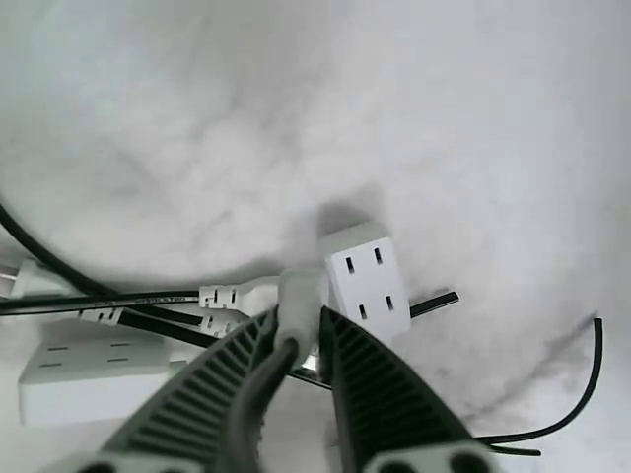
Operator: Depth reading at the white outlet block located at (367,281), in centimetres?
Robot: 19.4
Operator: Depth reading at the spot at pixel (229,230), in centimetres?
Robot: 18.6
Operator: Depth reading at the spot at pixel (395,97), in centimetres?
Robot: 18.7
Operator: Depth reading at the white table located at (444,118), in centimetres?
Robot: 19.3
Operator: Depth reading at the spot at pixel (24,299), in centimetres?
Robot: 16.3
